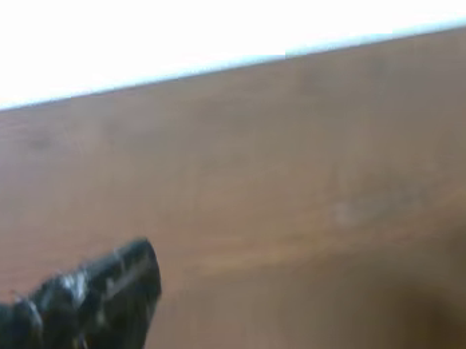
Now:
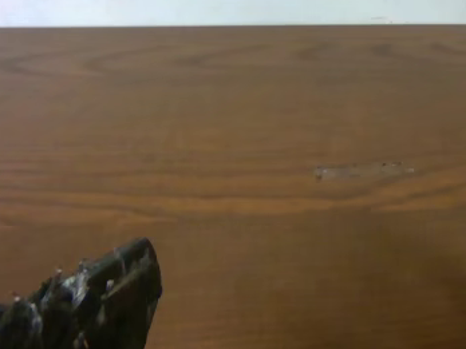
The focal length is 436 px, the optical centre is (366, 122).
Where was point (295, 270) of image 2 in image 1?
[326, 310]
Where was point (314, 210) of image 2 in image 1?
[334, 248]
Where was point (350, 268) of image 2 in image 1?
[373, 300]
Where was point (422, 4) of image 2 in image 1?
[406, 15]
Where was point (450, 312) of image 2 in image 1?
out of view
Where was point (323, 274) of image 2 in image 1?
[351, 310]
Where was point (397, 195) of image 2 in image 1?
[406, 222]
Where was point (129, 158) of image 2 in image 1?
[160, 221]
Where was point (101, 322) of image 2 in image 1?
on the gripper
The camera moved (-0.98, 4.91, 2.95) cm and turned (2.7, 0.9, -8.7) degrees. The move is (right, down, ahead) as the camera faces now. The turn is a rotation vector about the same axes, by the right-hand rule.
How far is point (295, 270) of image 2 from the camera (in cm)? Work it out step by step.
Same point in image 1: (326, 310)
Lens distortion: small
Corrected for the turn = (326, 310) rotated by (-2.7, -0.9, 8.7) degrees = (288, 326)
Disparity in y = 326 − 270 = 56 px
Pixels from centre = 326 − 122 = 204 px
Depth = (focal length × move down − pixels from centre × move ahead) / disparity = (436 × 4.91 − 204 × 2.95) / 56 = (2140.76 − 601.8) / 56 = 1538.96 / 56 = 27.5 cm
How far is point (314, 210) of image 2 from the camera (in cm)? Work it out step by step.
Same point in image 1: (334, 248)
Lens distortion: small
Corrected for the turn = (334, 248) rotated by (-2.7, -0.9, 8.7) degrees = (306, 264)
Disparity in y = 264 − 210 = 54 px
Pixels from centre = 264 − 122 = 142 px
Depth = (focal length × move down − pixels from centre × move ahead) / disparity = (436 × 4.91 − 142 × 2.95) / 54 = (2140.76 − 418.9) / 54 = 1721.86 / 54 = 31.9 cm
